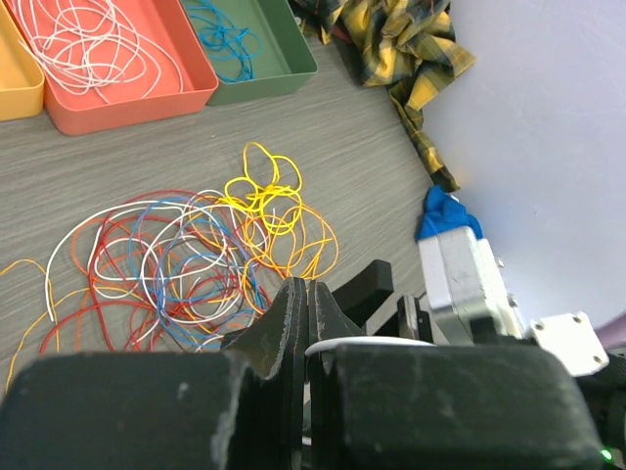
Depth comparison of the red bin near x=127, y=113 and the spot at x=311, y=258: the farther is the spot at x=311, y=258.
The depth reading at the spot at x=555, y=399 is 3.1 cm.
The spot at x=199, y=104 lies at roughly 49.3 cm from the camera.
